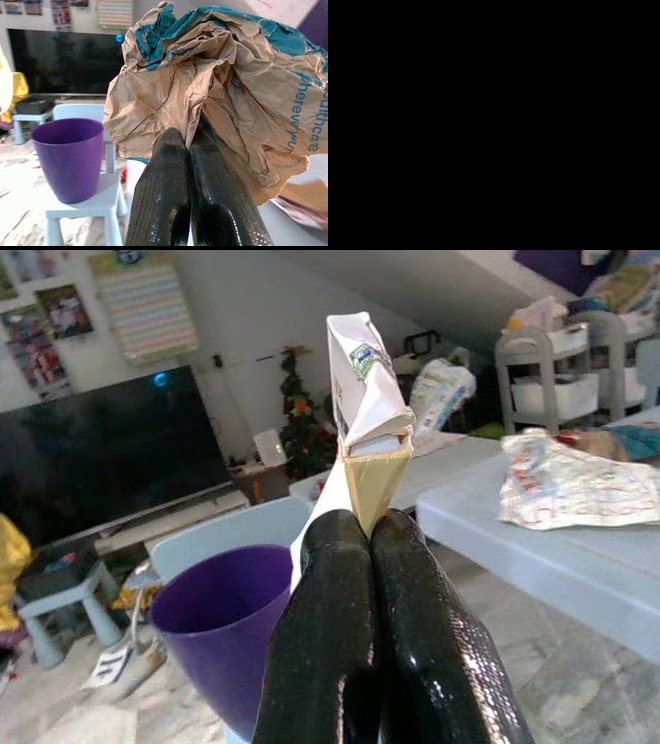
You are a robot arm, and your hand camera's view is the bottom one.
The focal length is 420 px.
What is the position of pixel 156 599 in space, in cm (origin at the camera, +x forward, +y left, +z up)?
(76.1, 32.0, -18.7)

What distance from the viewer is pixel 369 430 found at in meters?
0.089

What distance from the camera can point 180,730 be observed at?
117.4 cm

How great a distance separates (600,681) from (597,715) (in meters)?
0.094

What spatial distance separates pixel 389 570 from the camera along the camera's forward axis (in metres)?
0.070

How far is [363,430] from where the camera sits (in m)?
0.088

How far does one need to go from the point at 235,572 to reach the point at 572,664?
856 mm

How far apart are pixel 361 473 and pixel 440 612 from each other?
0.120 ft

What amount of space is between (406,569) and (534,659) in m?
1.198

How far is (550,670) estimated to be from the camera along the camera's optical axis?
103.3cm

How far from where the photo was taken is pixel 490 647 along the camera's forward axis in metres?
0.063

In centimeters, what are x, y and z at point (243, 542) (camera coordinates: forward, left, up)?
(91.7, 19.3, -9.8)

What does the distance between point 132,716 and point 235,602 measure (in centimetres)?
73.8

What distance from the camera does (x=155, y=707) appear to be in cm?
128.5

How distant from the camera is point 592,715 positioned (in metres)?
0.903

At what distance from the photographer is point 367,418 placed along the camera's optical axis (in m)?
0.088

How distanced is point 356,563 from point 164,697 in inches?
58.80

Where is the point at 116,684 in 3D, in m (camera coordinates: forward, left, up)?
(1.436, 0.743, -0.648)
